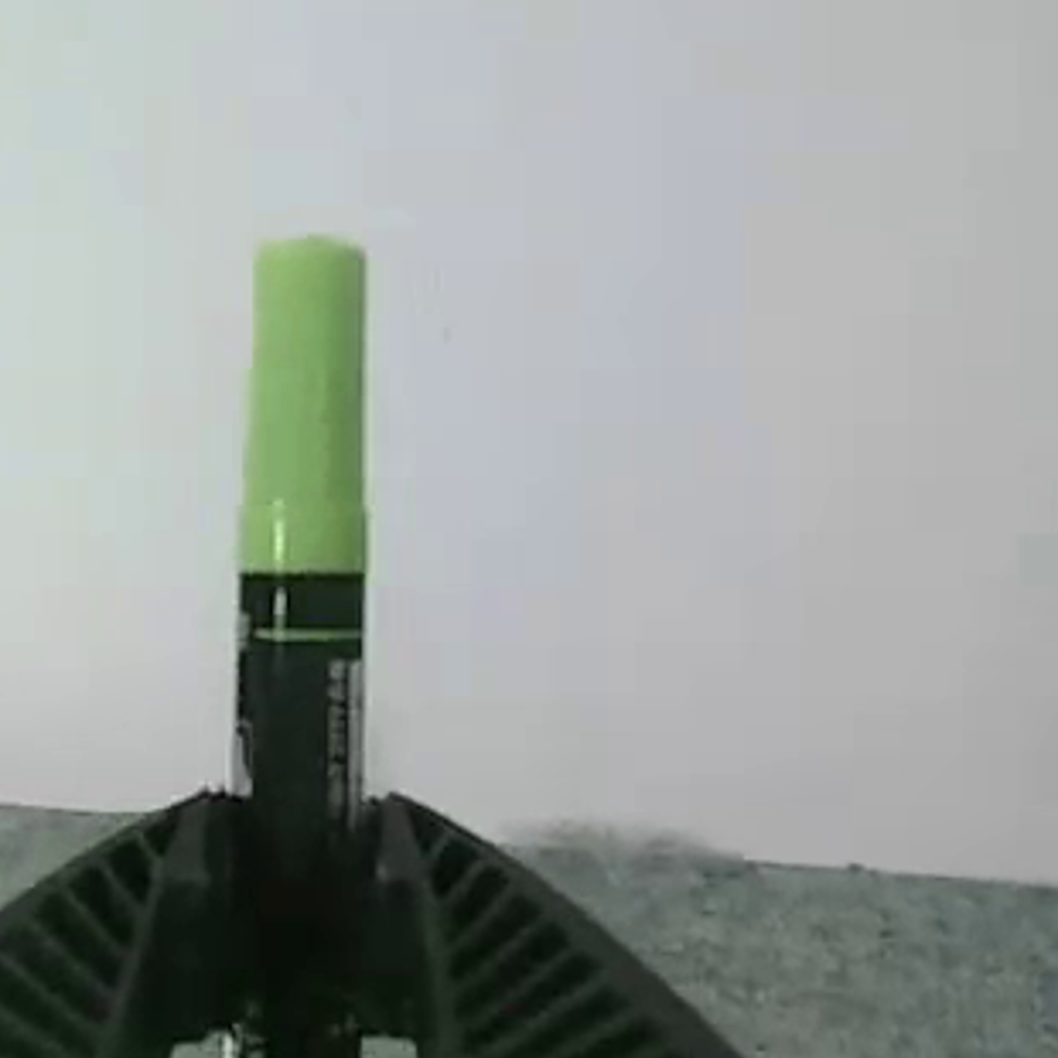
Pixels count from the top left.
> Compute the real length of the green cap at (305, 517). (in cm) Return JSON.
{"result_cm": 2.9}
